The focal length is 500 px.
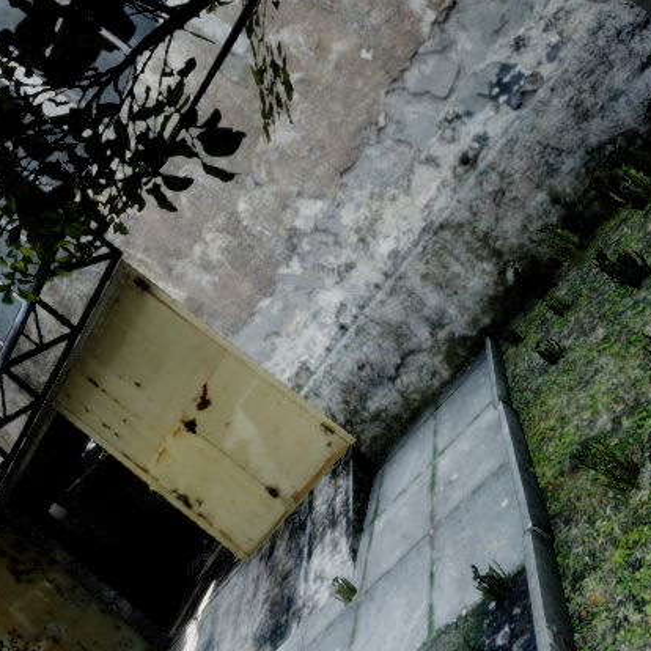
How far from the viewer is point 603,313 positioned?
161 inches

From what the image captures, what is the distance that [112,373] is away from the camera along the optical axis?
288 inches

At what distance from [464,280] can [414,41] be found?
2.64 metres

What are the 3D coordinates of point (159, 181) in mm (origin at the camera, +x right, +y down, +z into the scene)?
(-2143, -1867, 6234)

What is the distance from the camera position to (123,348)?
23.4ft

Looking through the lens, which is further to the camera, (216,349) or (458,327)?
(216,349)

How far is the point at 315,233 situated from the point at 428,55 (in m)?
2.27

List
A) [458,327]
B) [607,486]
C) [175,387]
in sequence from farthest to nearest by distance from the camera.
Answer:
[175,387]
[458,327]
[607,486]

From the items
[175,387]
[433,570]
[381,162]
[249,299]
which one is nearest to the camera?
[433,570]

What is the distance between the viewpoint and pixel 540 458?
357 centimetres

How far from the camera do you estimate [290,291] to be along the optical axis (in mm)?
6335

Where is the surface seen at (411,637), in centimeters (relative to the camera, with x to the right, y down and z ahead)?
(55, 205, 355)

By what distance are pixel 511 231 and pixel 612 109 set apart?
1.48 m

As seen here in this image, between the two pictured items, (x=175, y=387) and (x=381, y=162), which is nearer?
(x=381, y=162)

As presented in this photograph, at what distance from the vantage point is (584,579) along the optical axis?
2584 mm

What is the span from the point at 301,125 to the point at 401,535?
4391 millimetres

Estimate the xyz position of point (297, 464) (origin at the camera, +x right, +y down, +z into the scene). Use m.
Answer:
(-0.40, 1.88, 7.10)

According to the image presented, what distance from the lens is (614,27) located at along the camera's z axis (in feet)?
15.6

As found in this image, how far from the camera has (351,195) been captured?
579 centimetres

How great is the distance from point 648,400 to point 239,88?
16.5ft

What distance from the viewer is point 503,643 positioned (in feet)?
9.11

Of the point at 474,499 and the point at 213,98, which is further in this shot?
the point at 213,98

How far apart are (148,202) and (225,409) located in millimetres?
3015
